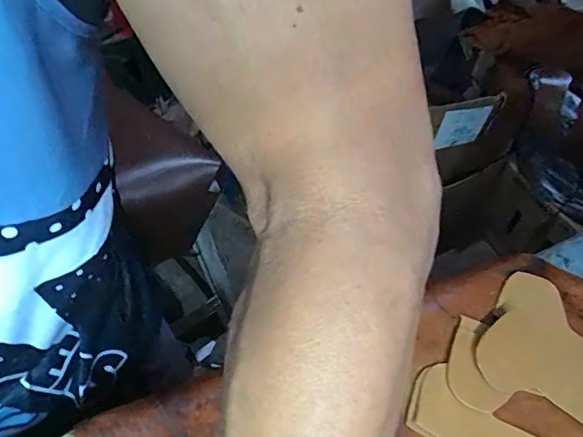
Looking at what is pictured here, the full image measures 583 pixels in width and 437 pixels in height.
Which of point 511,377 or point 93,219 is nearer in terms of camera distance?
point 93,219

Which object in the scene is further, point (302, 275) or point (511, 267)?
point (511, 267)

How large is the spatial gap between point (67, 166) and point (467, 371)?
30.6 centimetres

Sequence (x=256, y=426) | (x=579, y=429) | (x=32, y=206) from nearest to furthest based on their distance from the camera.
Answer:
(x=256, y=426) → (x=32, y=206) → (x=579, y=429)

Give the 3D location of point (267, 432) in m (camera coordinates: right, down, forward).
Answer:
(-0.007, 0.063, 0.142)

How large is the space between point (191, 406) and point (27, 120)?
23.2 cm

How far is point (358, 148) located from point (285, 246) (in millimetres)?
38

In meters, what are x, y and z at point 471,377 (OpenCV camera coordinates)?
(0.134, 0.120, 0.367)

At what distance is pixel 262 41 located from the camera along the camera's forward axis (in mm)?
137

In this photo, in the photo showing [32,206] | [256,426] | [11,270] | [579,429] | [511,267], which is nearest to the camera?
[256,426]

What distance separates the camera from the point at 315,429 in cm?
13.9

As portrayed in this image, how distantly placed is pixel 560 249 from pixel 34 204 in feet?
1.42

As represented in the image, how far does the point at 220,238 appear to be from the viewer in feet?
4.05

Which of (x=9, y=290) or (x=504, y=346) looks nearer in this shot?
(x=9, y=290)

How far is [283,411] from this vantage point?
0.465 feet

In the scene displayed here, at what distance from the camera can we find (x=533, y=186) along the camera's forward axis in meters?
1.34

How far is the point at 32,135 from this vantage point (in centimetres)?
19.7

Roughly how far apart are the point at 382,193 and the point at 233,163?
50 mm

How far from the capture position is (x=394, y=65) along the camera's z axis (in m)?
0.16

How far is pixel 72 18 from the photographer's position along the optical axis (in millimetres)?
183

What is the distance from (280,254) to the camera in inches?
6.37

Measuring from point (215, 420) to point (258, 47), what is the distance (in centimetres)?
27.8

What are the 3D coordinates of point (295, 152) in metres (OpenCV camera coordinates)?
(0.001, -0.019, 0.155)
